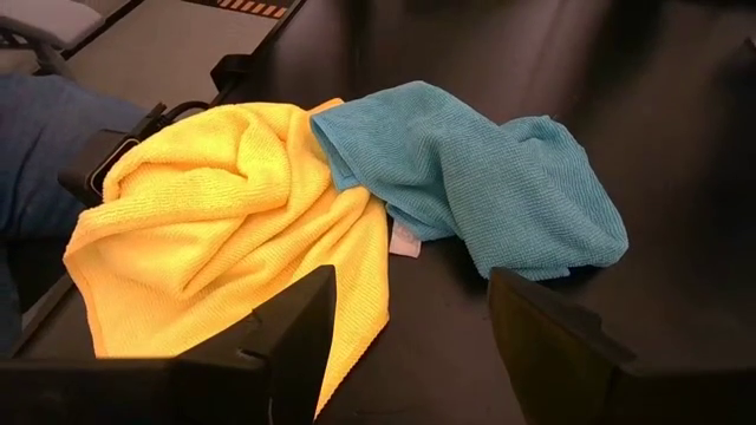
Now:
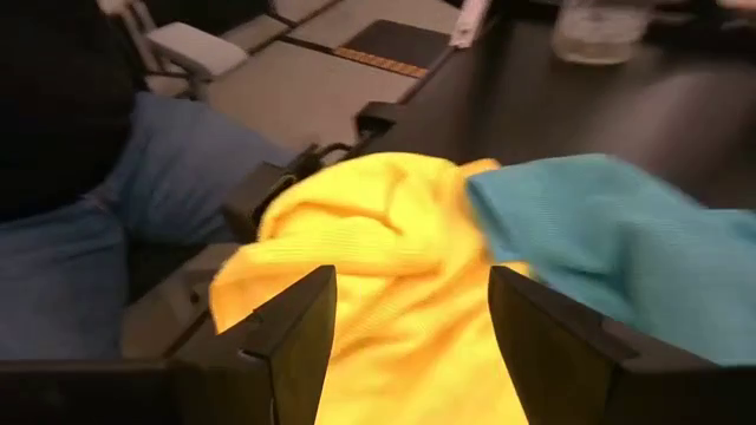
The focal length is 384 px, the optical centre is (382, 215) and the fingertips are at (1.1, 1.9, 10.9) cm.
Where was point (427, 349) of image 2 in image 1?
[280, 276]
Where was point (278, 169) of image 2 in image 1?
[119, 134]
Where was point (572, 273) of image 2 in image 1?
[399, 188]
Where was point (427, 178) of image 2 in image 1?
[272, 124]
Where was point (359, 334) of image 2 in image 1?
[212, 275]
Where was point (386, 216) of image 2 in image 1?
[234, 164]
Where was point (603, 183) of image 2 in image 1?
[419, 106]
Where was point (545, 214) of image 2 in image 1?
[374, 140]
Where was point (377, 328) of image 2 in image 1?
[229, 267]
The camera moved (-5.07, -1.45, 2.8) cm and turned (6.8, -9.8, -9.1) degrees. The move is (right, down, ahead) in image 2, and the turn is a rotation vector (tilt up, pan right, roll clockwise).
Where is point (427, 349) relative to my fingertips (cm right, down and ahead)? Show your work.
Match in image 1: (280, 276)
Lens distortion: small
With the camera's turn undone = (280, 276) rotated by (-6.8, 9.8, 9.1) degrees = (334, 309)
Shift in x = 334 - 427 = -93 px
Pixels from centre = 334 - 382 = -48 px
Depth = (focal length × move right - pixels from centre × move ahead) / shift = (384 × (-5.07) - (-48) × 2.8) / (-93) = (-1946.88 - (-134.4)) / (-93) = -1812.48 / (-93) = 19.5 cm
Right of the camera = (x - centre x) × depth / focal length = (427 - 382) × 19.5 / 384 = 2.3 cm
Down from the camera = (y - centre y) × depth / focal length = (349 - 215) × 19.5 / 384 = 6.8 cm
Offset = (right, down, depth) - fingertips = (2.3, 6.8, 19.5) - (1.1, 1.9, 10.9) = (1.2, 4.9, 8.6) cm
Would closing now pinch that exact spot? no
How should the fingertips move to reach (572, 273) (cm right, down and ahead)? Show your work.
Match in image 1: (399, 188)
Lens distortion: small
With the camera's turn undone = (399, 188) rotated by (-6.8, 9.8, 9.1) degrees = (466, 242)
Shift in x = 466 - 572 = -106 px
Pixels from centre = 466 - 382 = 84 px
Depth = (focal length × move right - pixels from centre × move ahead) / shift = (384 × (-5.07) - 84 × 2.8) / (-106) = (-1946.88 - 235.2) / (-106) = -2182.08 / (-106) = 20.6 cm
Right of the camera = (x - centre x) × depth / focal length = (572 - 382) × 20.6 / 384 = 10.2 cm
Down from the camera = (y - centre y) × depth / focal length = (273 - 215) × 20.6 / 384 = 3.1 cm
Offset = (right, down, depth) - fingertips = (10.2, 3.1, 20.6) - (1.1, 1.9, 10.9) = (9.1, 1.2, 9.7) cm
Would closing now pinch that exact spot? no
